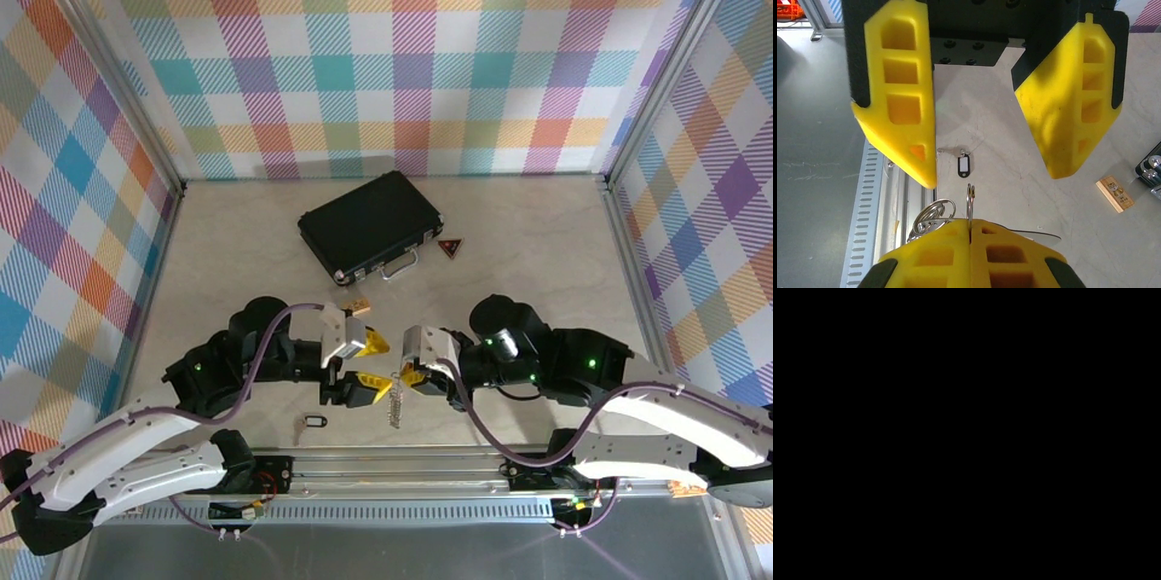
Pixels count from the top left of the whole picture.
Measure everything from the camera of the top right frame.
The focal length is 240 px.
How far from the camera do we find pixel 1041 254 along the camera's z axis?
6.4cm

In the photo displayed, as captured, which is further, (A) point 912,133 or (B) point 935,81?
(B) point 935,81

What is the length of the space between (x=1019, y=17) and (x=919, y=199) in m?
0.34

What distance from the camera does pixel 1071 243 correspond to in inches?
14.54

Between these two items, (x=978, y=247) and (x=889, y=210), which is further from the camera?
(x=889, y=210)

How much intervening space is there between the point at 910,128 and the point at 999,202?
0.34 meters

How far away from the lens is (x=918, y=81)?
0.268 ft

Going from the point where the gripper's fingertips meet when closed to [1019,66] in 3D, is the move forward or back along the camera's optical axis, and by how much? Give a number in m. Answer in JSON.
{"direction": "forward", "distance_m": 0.050}

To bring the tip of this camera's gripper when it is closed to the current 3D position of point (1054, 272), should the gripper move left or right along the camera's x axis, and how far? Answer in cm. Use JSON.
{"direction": "right", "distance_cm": 2.0}

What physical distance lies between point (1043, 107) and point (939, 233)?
8.0cm

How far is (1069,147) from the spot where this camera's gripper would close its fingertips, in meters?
0.06

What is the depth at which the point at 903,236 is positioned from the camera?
1.202ft

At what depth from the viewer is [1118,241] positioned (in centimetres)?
37.4

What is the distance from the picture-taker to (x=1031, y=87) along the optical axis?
12.9 cm

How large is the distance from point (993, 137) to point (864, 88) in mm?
404

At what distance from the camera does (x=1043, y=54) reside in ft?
0.39

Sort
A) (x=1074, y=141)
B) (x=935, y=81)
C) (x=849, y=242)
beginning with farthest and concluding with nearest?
(x=935, y=81) → (x=849, y=242) → (x=1074, y=141)

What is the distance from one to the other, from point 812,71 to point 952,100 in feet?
1.10

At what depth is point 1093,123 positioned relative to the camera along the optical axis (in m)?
0.10

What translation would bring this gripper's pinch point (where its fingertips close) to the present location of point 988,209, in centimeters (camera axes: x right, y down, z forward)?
(3.6, 7.3, 30.0)

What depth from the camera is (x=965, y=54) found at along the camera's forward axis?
0.13 m

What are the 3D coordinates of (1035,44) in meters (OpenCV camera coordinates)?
(0.037, -0.053, 0.124)

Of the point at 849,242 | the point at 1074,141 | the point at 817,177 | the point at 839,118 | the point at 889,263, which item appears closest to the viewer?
the point at 889,263

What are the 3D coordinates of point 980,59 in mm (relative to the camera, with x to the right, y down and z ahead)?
(9, -51, 140)

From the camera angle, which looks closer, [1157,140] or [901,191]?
[901,191]

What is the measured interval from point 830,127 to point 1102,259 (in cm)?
53.3

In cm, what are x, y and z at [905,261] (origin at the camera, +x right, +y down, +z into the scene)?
(-1.6, 3.1, 6.3)
